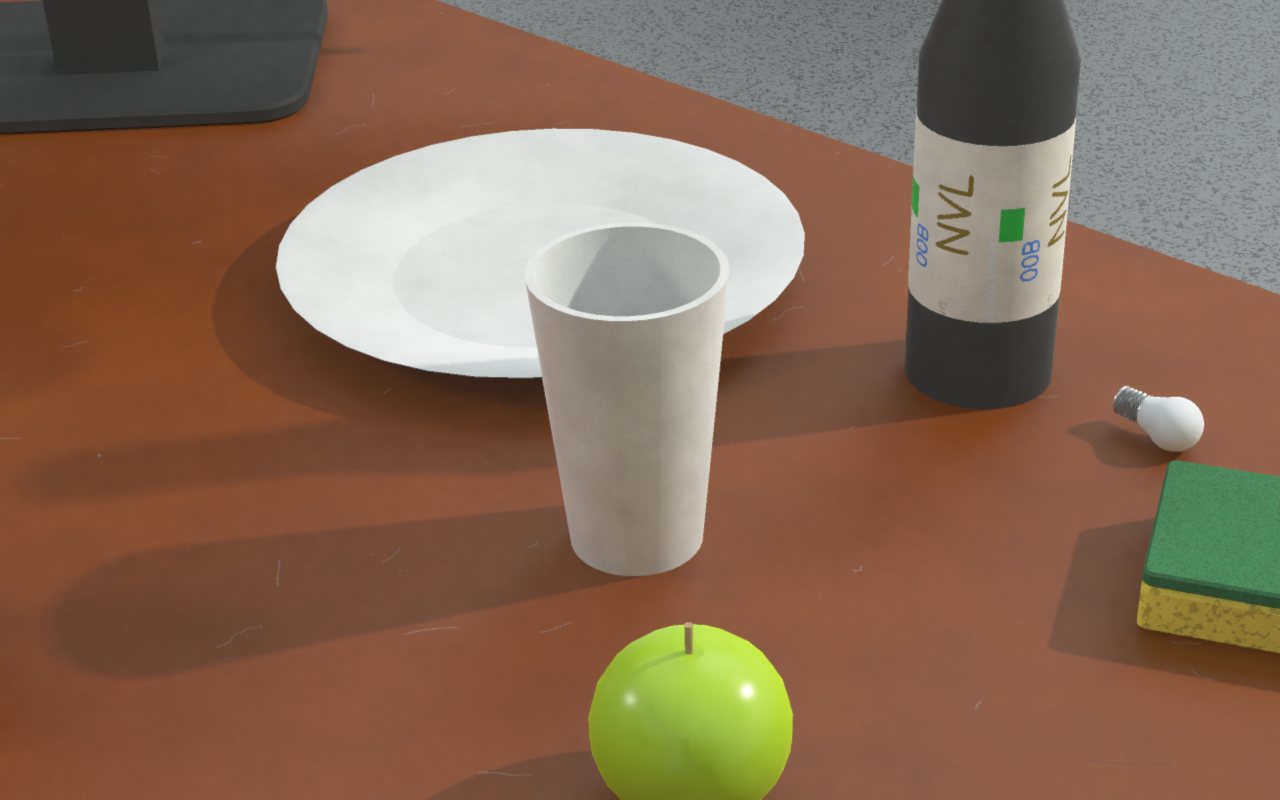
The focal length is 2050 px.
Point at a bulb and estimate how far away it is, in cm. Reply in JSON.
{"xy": [1162, 418], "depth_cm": 77.6}
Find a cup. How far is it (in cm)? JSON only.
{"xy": [631, 386], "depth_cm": 67.9}
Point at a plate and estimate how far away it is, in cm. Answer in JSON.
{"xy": [477, 223], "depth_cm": 95.7}
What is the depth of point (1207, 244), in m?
2.465
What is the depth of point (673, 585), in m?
0.725
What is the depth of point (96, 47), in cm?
109.9
